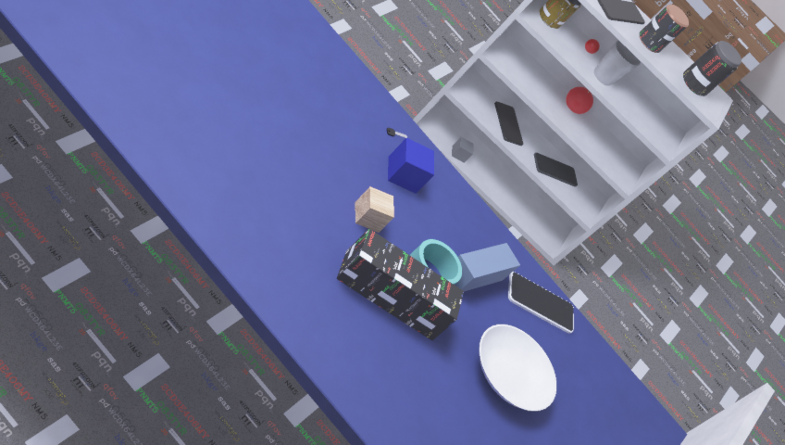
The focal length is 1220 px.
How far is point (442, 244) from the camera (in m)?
2.186
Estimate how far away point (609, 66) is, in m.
3.173
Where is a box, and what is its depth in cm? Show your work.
Location: (400, 285)
Opposite edges: (347, 249), (455, 321)
Size in pixels = √((455 − 347)² + (321 − 249)²) = 130 px
True size ≈ 21.9 cm
Depth = focal length × true size ÷ size in pixels = 1220 × 21.9 ÷ 130 = 205.5 cm
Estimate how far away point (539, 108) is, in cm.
327.7
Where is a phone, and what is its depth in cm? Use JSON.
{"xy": [541, 302], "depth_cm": 231.8}
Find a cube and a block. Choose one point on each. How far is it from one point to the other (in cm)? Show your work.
Cube: at (411, 165), depth ≈ 224.3 cm
Block: at (374, 209), depth ≈ 213.1 cm
Difference in the image plane ≈ 10.6 cm
Depth difference = 224.3 − 213.1 = 11.2 cm
Straight-line distance = √(difference in the image plane² + depth difference²) = √(10.6² + 11.2²) = 15.4 cm
